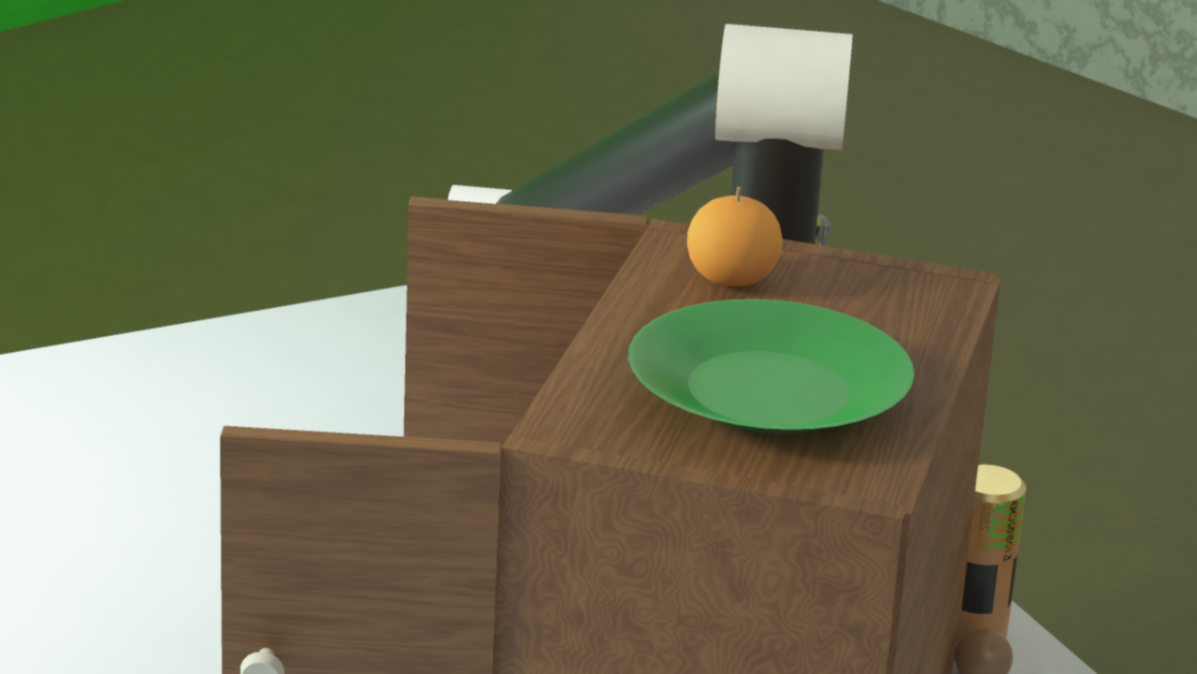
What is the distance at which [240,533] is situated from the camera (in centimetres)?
188.8

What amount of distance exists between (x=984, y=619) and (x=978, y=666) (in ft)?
0.200

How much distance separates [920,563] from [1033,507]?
2.070m

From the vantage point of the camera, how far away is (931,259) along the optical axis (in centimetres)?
462.7

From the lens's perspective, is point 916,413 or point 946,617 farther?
point 946,617

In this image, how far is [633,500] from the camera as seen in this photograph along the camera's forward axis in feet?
6.071

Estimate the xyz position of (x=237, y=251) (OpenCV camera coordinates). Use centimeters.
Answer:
(-54.3, -12.9, 453.2)

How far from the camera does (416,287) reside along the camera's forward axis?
2213mm

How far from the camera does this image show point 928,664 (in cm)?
206.3

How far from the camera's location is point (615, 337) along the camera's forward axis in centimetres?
200.6

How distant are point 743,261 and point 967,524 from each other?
0.279 m

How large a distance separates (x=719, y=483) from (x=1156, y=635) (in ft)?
6.432

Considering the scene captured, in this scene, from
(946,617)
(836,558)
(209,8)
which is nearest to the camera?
(836,558)

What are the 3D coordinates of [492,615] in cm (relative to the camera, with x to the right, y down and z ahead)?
(-6.7, 17.6, 190.8)

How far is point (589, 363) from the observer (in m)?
1.969

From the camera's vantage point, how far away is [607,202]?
7.709 feet

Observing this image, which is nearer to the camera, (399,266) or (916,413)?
(916,413)
